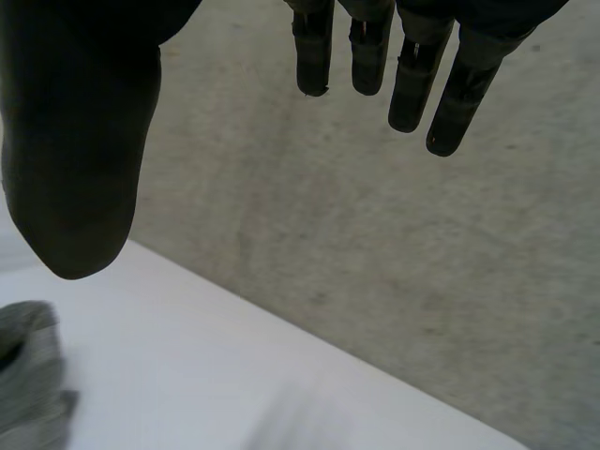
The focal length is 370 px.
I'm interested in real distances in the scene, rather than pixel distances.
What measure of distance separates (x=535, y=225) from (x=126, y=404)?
2.068ft

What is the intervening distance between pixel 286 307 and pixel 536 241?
0.45 meters

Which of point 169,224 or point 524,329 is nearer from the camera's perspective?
point 524,329

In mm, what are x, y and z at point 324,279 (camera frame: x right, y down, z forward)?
(53, 109, 696)

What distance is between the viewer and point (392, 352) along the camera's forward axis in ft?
2.20

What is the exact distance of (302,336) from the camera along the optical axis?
27.06 inches

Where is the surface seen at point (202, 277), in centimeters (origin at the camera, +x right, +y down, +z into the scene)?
(-19.4, 11.4, 76.5)

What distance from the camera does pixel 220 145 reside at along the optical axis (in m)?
0.73

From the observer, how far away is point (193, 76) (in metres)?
0.73

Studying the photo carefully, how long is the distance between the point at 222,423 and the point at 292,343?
0.773 ft

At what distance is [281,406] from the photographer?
48.3 centimetres

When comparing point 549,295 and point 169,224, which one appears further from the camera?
point 169,224

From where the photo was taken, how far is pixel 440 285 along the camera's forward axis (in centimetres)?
63.9

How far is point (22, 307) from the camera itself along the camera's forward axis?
33.6cm

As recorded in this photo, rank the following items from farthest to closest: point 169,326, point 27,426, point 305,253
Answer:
point 305,253, point 169,326, point 27,426

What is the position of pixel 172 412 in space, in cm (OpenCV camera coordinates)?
(-14.0, 21.4, 41.2)

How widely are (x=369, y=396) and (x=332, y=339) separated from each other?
5.53 inches

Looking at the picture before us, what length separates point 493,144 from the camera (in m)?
0.59

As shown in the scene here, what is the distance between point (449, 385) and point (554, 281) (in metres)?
0.25

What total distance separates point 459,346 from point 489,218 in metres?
0.23

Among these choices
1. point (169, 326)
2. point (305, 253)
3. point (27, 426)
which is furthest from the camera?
point (305, 253)

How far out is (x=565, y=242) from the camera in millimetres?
578
